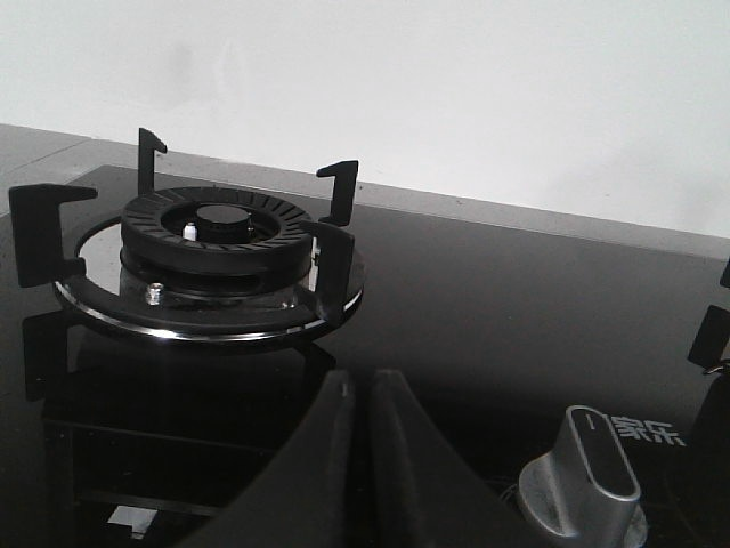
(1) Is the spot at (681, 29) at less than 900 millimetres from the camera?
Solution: yes
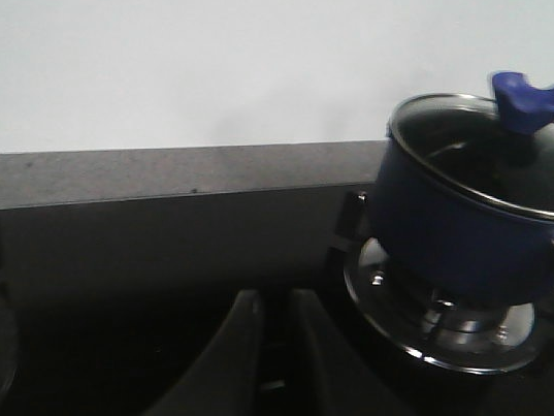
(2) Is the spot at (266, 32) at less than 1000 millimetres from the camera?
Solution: yes
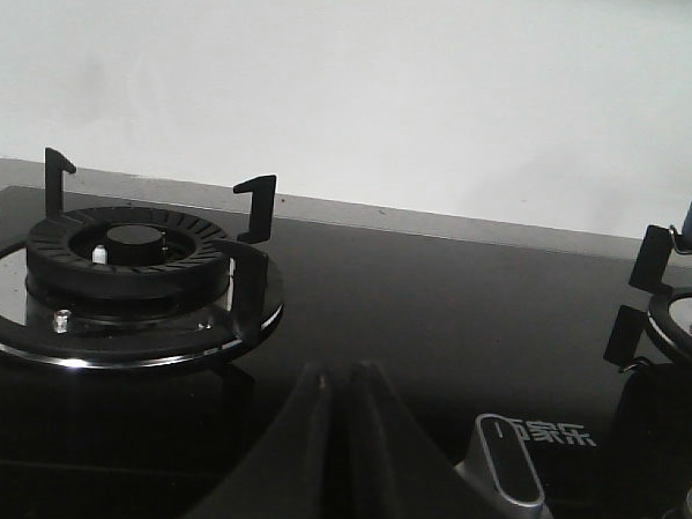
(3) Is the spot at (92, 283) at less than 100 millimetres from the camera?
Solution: no
